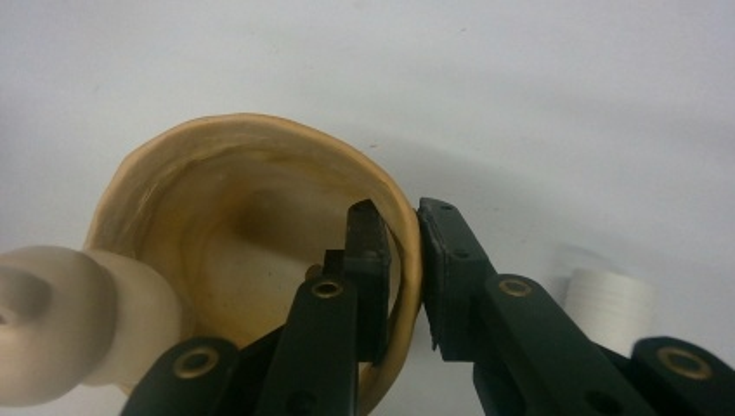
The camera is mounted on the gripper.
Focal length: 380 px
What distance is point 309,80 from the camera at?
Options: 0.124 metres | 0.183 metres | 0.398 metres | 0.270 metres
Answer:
0.183 metres
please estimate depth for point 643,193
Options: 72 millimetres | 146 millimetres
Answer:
146 millimetres
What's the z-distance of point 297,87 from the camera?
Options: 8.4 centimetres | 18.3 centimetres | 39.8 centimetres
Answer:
18.3 centimetres
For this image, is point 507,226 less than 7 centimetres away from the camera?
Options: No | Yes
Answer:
No
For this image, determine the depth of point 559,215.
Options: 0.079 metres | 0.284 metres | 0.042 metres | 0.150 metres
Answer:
0.150 metres
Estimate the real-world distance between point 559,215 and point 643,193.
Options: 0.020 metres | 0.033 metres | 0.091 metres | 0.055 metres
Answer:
0.033 metres
